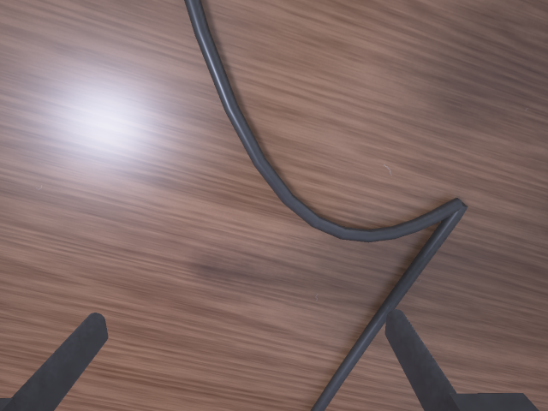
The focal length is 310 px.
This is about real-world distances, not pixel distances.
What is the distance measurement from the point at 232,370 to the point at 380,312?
0.084 m

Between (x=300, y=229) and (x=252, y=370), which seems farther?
(x=252, y=370)

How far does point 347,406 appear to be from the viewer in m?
0.177

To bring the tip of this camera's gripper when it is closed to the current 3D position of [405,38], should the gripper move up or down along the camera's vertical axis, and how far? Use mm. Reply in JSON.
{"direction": "up", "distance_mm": 106}

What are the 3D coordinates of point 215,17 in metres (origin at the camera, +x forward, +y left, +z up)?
(0.119, 0.022, 0.072)

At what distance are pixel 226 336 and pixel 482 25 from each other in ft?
0.590

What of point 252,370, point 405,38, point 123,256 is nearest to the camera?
point 405,38

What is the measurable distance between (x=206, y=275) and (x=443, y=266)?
11.7 centimetres

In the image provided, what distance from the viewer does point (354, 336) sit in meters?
0.164

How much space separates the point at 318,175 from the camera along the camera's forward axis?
13.8cm

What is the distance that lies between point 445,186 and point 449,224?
0.058 feet

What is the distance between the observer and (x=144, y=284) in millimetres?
151

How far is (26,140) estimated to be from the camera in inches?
5.10

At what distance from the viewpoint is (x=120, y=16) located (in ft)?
0.387

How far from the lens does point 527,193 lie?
0.473 feet

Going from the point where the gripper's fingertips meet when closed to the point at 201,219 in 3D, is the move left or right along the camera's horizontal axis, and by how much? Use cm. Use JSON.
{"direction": "left", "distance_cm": 2.4}

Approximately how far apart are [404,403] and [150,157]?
0.625 feet

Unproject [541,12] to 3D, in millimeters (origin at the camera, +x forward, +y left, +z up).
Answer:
(123, -106, 76)

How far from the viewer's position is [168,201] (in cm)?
13.9

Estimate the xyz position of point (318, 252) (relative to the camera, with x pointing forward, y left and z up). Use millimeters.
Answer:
(149, -22, -22)

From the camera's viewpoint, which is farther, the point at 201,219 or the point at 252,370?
the point at 252,370

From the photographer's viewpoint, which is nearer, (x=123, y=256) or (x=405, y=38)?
(x=405, y=38)

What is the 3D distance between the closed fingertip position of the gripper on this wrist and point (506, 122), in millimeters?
137

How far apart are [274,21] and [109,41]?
64 mm

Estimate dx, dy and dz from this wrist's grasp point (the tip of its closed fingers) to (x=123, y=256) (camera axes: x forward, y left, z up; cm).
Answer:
(4.2, 6.1, 1.6)

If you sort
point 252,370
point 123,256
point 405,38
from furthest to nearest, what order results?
1. point 252,370
2. point 123,256
3. point 405,38

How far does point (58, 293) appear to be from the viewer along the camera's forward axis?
15.0 cm
